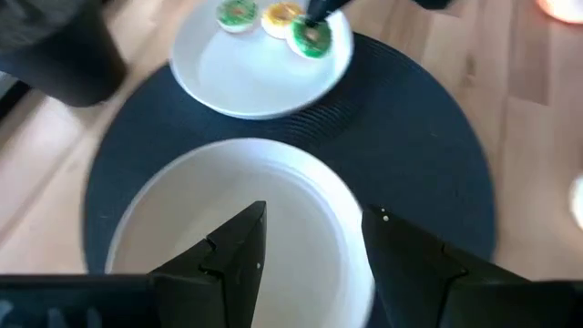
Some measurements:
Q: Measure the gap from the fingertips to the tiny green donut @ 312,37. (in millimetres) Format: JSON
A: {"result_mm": 246}
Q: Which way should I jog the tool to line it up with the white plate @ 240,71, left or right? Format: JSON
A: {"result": "left"}
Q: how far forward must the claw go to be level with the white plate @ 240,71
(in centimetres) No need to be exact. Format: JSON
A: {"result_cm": 25}
